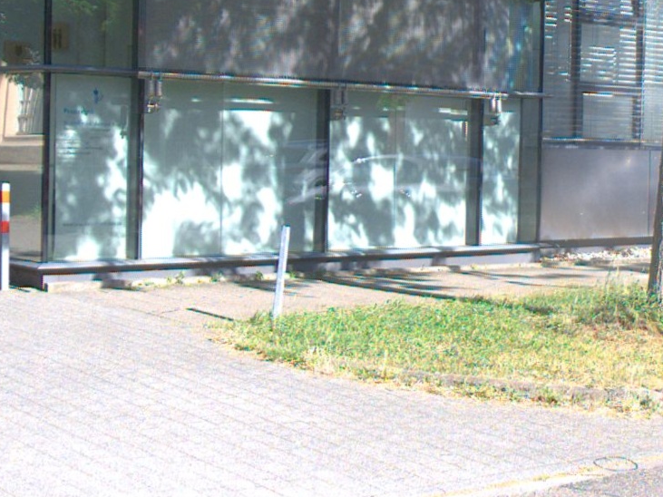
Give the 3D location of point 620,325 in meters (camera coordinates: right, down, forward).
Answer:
(2.29, 0.58, 11.50)

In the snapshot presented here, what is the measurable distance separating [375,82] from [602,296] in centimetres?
332

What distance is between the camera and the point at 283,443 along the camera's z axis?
8015 millimetres

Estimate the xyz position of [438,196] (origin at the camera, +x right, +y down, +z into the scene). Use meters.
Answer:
(1.20, -0.56, 16.24)

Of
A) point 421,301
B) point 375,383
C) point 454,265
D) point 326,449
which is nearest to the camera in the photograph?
point 326,449

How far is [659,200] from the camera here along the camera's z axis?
11.6m

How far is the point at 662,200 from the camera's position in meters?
11.6

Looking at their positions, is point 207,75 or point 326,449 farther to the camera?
point 207,75

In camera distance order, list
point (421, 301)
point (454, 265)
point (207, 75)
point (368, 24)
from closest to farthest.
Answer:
point (421, 301)
point (207, 75)
point (368, 24)
point (454, 265)

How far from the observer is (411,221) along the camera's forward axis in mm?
15920

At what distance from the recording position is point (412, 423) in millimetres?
8641

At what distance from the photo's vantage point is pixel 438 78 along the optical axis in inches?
616

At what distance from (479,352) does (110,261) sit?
6.66m

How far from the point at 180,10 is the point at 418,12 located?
2999 mm

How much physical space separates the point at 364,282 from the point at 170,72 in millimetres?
2739

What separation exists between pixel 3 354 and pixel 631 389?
4.15 meters

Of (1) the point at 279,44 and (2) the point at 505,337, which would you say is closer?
(2) the point at 505,337

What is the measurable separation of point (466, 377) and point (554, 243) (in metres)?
8.64

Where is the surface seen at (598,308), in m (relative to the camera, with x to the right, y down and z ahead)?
(2.18, 0.47, 11.90)

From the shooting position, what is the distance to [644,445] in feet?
27.4

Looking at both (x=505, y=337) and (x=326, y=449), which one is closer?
(x=326, y=449)

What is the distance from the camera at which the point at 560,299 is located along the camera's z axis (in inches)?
517

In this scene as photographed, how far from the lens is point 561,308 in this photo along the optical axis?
12316mm
